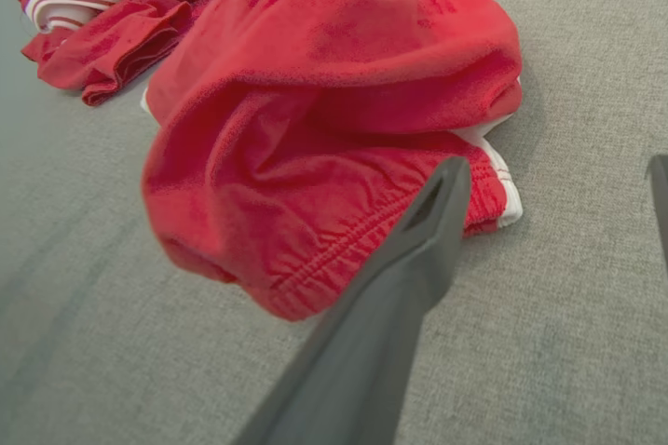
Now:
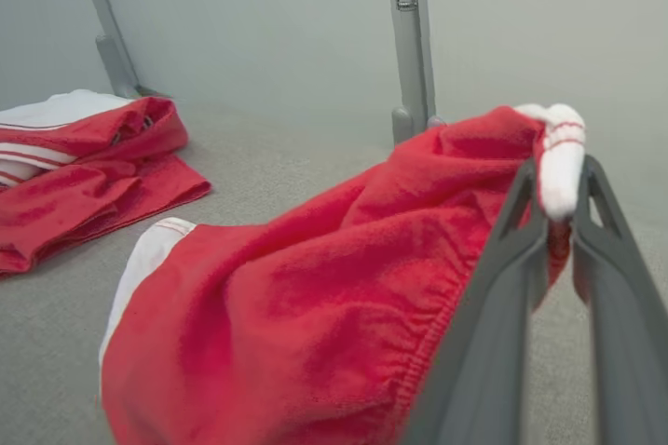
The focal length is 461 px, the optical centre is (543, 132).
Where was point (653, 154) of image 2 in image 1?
out of view
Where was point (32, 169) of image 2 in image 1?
[88, 12]
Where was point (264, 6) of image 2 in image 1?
out of view
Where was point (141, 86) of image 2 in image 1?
hidden
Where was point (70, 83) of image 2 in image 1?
hidden
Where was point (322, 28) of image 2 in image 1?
out of view
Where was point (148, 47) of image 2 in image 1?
out of view
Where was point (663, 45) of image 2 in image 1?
out of view
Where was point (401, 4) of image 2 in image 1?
out of view
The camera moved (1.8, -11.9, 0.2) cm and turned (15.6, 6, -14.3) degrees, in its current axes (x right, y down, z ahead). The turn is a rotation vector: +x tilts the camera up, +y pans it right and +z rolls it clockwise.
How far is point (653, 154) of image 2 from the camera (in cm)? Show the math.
Match in image 1: out of view, so can't triangulate
Depth ≈ 61.6 cm
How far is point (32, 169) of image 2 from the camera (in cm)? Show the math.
Match in image 1: (88, 12)
Lens distortion: too large to triangulate
Depth ≈ 32.6 cm
